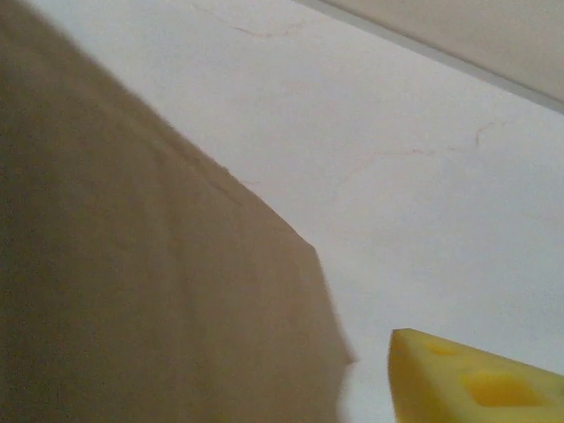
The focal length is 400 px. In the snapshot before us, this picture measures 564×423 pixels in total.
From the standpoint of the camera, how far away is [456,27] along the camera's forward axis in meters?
0.403

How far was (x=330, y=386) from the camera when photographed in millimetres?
276

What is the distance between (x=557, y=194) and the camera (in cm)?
35.8

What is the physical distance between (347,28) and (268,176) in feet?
0.648

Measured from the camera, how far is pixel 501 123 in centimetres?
38.5

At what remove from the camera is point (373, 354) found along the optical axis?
0.292 meters

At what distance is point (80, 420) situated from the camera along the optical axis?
63 millimetres

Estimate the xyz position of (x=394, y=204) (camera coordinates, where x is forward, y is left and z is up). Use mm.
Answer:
(340, -97, 6)

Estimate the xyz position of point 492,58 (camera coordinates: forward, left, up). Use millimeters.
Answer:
(413, -227, 164)

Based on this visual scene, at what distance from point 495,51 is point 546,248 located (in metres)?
0.213

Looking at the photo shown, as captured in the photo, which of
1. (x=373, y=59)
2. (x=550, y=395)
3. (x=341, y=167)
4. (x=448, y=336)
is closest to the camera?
(x=550, y=395)

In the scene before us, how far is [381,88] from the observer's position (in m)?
0.388

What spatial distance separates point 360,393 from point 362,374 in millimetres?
13

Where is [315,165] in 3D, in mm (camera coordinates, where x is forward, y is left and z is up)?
(348, -30, 40)

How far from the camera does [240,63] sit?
38.5 centimetres

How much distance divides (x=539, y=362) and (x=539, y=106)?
255 mm

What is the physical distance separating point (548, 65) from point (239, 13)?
32.5 cm

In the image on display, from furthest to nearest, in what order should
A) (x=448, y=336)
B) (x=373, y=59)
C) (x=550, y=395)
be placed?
(x=373, y=59)
(x=448, y=336)
(x=550, y=395)

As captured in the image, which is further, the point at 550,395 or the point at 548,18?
the point at 548,18

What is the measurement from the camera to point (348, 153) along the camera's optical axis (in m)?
0.356

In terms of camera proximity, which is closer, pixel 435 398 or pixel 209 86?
pixel 435 398

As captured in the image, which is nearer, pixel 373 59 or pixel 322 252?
pixel 322 252

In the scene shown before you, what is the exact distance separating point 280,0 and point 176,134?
7.83 inches
